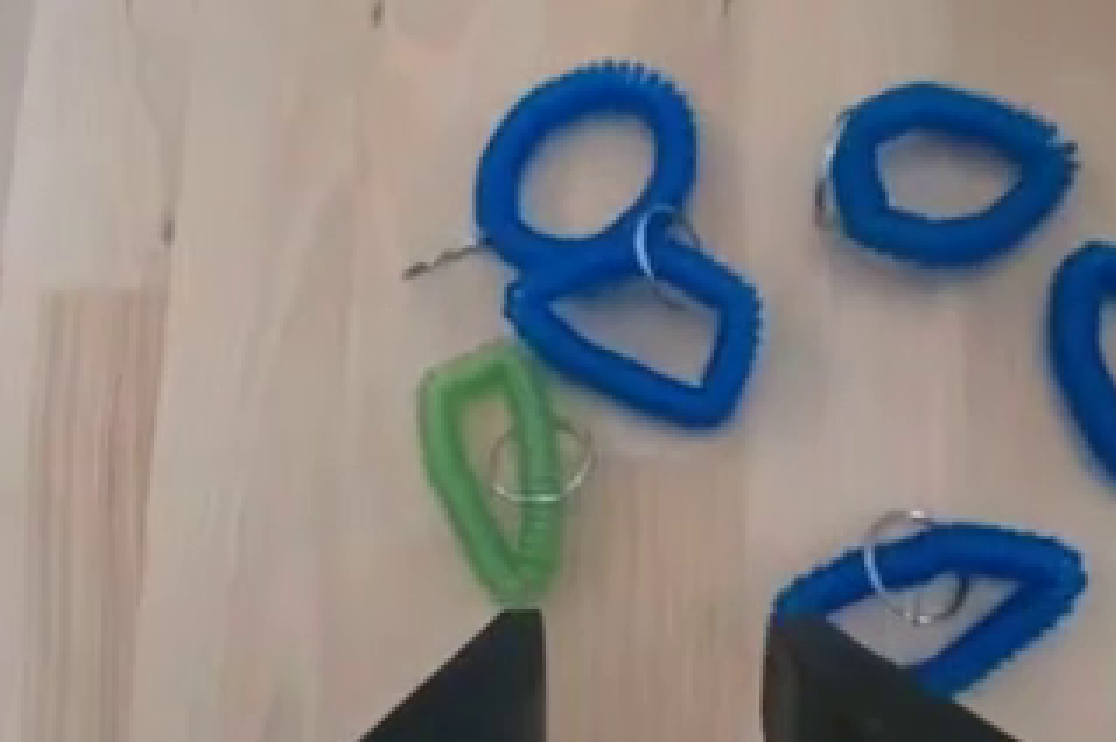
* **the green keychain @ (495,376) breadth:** 3 cm
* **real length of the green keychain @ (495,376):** 5 cm
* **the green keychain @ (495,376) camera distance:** 26 cm
